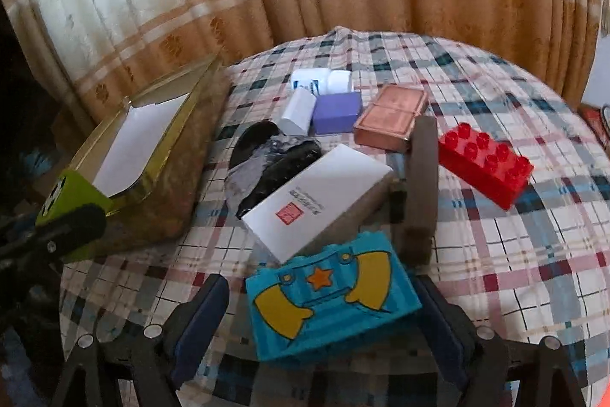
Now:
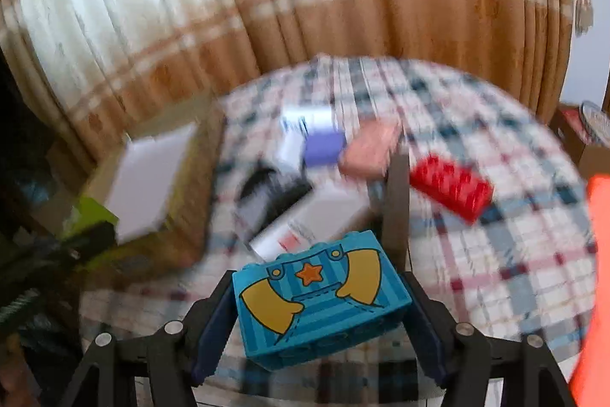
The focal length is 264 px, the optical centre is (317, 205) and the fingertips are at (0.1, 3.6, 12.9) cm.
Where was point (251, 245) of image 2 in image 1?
[244, 218]
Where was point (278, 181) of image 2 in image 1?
[281, 145]
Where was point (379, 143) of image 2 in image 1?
[401, 108]
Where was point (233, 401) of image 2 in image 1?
[204, 406]
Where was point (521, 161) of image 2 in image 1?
[557, 146]
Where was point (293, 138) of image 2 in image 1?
[301, 97]
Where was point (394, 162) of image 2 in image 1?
[419, 128]
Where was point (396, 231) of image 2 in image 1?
[421, 212]
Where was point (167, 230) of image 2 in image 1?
[150, 198]
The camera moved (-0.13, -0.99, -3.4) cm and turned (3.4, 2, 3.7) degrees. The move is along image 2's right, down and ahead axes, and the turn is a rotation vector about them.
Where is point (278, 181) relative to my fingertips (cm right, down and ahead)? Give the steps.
In image 1: (281, 145)
Lens distortion: too large to triangulate
Estimated depth ~ 20.3 cm
Right of the camera = (x - centre x) * depth / focal length = (278 - 317) * 20.3 / 264 = -3.0 cm
Down from the camera = (y - centre y) * depth / focal length = (181 - 205) * 20.3 / 264 = -1.8 cm
Offset = (right, down, depth) - fingertips = (-3.0, -1.8, 20.3) - (0.1, 3.6, 12.9) = (-3.1, -5.4, 7.4) cm
Between the fingers? no
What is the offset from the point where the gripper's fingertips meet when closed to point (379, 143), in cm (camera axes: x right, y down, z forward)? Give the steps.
In image 1: (401, 108)
Lens distortion: too large to triangulate
Estimated depth ~ 22.8 cm
Right of the camera ~ 5.6 cm
Down from the camera ~ -5.6 cm
Offset = (right, down, depth) - fingertips = (5.6, -5.6, 22.8) - (0.1, 3.6, 12.9) = (5.5, -9.2, 9.9) cm
Between the fingers? no
